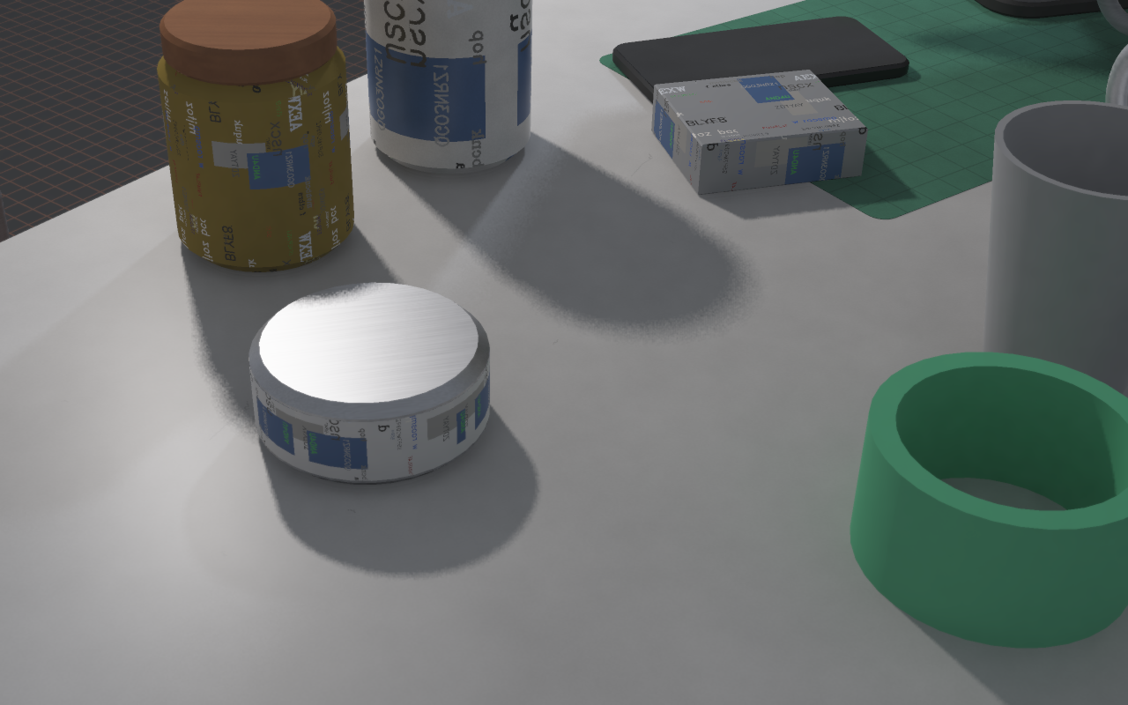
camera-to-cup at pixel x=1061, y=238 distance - 22 in
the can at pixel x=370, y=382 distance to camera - 21 in
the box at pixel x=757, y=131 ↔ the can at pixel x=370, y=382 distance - 11 in
